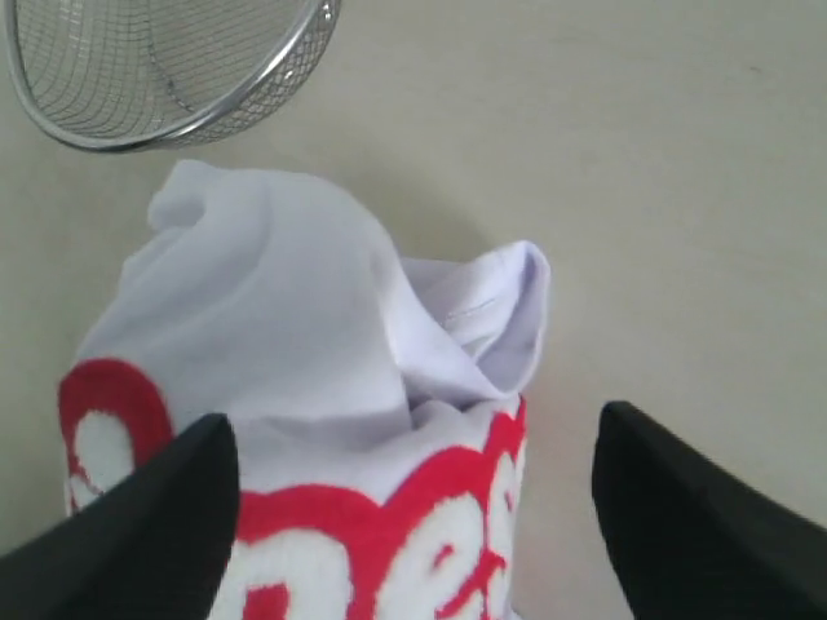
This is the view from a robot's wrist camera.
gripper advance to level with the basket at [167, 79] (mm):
299
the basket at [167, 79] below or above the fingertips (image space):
above
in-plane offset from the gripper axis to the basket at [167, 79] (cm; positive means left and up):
[14, 5]
